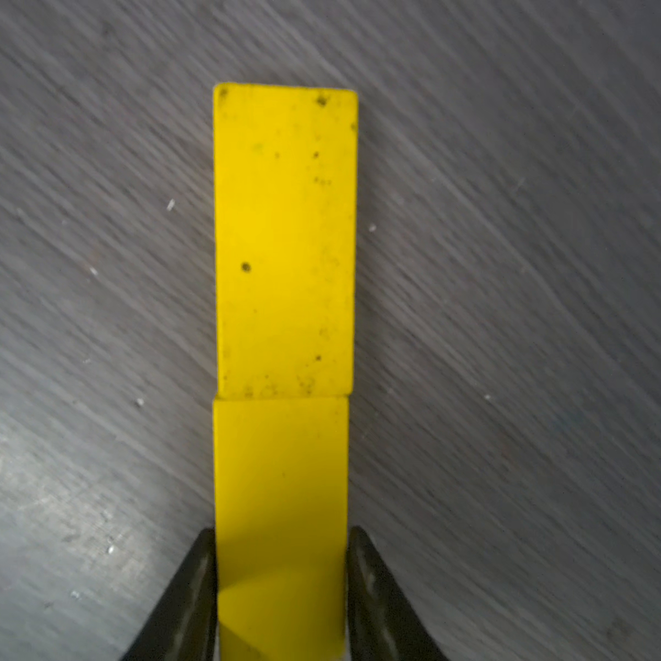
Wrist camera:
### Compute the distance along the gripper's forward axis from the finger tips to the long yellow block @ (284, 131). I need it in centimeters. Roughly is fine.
2 cm

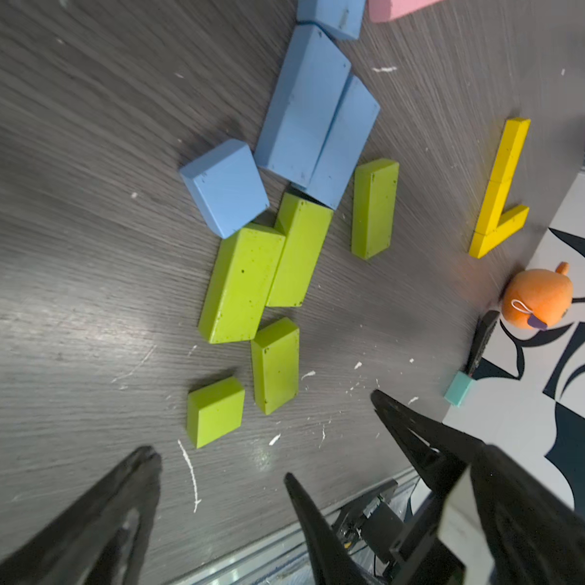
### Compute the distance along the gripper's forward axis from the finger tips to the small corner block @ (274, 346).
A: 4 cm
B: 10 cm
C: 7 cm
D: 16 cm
B

